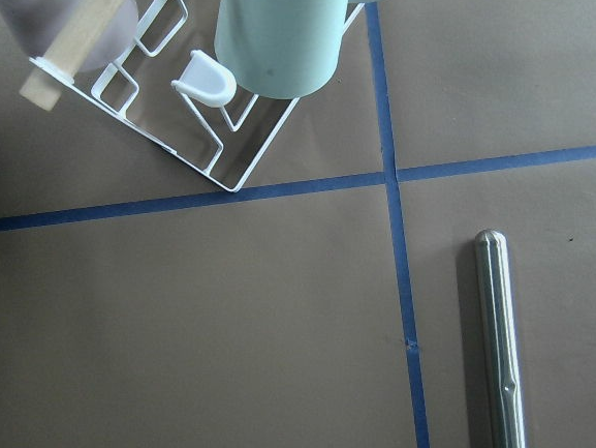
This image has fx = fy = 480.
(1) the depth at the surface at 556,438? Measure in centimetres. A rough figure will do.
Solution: about 37 centimetres
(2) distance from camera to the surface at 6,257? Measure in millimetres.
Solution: about 373 millimetres
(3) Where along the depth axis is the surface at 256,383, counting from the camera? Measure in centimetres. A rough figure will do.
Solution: about 37 centimetres
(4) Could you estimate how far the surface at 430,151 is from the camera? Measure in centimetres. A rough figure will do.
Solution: about 37 centimetres
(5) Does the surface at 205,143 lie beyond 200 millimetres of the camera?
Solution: yes
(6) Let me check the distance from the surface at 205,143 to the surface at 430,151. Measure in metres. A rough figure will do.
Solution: about 0.17 metres
